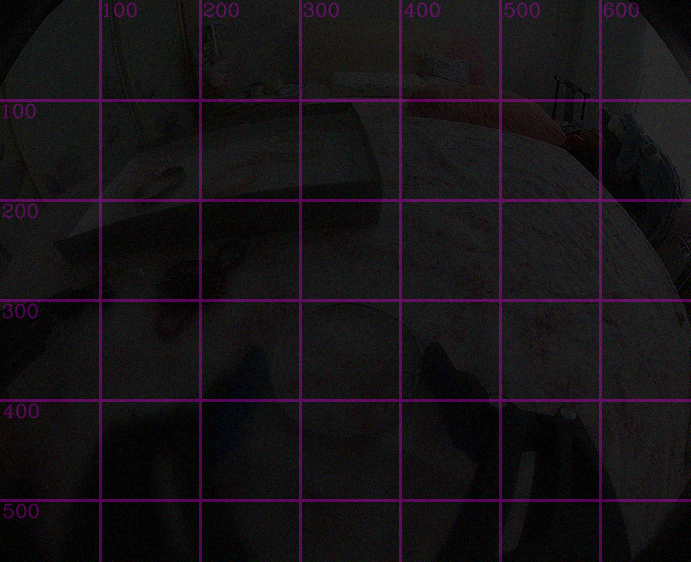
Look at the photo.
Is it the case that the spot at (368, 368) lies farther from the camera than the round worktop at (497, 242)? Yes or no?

No.

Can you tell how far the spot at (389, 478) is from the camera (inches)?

3.4 inches.

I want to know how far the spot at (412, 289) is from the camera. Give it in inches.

5.7 inches.

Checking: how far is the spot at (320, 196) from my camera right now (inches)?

6.1 inches.

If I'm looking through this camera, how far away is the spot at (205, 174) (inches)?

9.4 inches.

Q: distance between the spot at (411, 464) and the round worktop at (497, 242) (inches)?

6.1 inches.

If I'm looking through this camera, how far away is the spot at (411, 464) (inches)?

3.5 inches.

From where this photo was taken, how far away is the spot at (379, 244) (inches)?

6.6 inches.

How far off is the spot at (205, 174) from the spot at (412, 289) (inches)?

9.3 inches.

